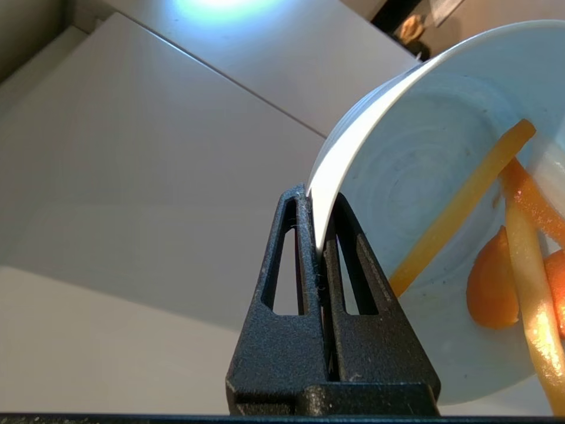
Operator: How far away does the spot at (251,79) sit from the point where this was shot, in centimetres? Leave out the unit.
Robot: 39.3
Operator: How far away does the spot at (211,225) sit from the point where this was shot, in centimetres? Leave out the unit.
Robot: 27.6
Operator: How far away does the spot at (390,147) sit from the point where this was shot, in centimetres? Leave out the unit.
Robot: 16.2
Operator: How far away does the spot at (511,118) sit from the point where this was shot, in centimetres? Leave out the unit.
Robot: 16.3
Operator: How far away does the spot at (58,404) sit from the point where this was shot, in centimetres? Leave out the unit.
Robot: 17.9
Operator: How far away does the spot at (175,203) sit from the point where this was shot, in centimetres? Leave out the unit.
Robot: 26.9
